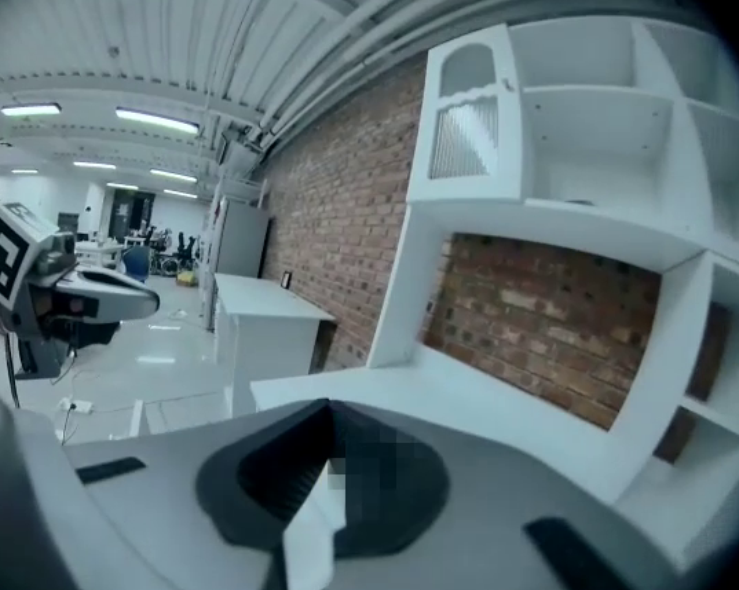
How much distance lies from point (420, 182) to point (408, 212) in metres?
0.091

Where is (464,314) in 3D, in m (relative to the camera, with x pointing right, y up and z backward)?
(0.354, -0.069, -0.753)

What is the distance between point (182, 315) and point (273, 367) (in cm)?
211.1

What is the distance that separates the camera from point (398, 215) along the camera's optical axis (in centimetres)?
99.8

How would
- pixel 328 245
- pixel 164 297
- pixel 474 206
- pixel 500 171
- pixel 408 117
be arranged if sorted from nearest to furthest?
pixel 500 171, pixel 474 206, pixel 408 117, pixel 328 245, pixel 164 297

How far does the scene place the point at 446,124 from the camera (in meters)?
0.492

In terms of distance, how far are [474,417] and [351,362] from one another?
2.425 feet

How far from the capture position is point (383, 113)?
3.611 ft

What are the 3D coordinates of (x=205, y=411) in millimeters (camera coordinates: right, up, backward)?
(-1057, -784, -993)

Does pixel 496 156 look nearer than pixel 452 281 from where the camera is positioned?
Yes

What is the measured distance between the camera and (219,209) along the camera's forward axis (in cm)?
185.0

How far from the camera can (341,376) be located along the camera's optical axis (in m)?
0.543

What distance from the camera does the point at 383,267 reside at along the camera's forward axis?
104.1 cm

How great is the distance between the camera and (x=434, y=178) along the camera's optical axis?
519 millimetres

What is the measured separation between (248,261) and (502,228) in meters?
2.293

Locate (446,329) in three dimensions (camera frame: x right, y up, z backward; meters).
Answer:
(0.302, -0.132, -0.795)

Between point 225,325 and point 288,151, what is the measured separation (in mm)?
2155

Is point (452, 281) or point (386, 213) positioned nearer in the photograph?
point (452, 281)

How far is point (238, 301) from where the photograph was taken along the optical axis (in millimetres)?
983

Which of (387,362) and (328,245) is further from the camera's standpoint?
(328,245)

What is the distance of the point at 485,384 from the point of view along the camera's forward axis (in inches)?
24.05

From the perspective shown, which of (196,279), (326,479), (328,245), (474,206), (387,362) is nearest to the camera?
(326,479)

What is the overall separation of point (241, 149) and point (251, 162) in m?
0.484
